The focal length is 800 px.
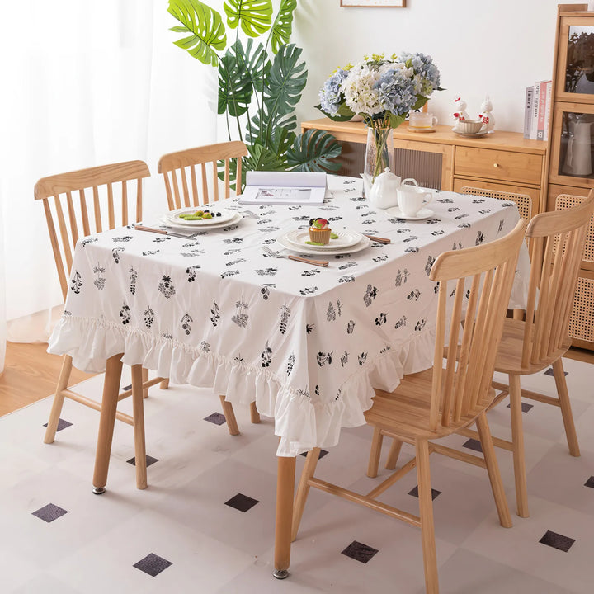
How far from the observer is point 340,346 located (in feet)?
6.16

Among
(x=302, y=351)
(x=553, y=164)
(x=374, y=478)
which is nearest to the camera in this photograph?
(x=302, y=351)

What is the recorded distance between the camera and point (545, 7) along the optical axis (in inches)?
144

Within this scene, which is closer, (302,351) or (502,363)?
(302,351)

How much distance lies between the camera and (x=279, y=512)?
80.2 inches

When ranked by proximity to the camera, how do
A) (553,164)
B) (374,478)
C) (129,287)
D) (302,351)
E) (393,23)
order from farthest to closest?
(393,23) → (553,164) → (374,478) → (129,287) → (302,351)

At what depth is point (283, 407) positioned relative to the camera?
186 cm

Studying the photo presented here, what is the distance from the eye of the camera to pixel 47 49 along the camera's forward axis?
11.6ft

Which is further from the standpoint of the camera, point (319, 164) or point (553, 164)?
point (319, 164)

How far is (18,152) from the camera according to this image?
11.5 ft

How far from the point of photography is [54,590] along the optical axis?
206 cm

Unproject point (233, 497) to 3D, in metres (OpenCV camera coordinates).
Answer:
(-0.20, 0.62, 2.46)

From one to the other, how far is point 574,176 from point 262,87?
1.82m

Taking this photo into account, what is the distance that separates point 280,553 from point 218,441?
2.52 feet

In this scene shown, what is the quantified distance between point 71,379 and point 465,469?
66.0 inches

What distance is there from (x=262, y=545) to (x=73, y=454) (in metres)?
0.83

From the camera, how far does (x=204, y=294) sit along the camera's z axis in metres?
2.00

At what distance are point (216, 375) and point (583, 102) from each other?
2.07m

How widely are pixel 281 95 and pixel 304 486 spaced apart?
108 inches

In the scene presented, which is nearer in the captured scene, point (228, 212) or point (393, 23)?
point (228, 212)

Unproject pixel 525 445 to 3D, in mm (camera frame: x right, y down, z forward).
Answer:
(793, 516, 2756)

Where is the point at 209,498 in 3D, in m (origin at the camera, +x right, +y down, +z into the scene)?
(-0.27, 0.62, 2.46)

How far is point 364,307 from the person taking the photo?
1.96 m
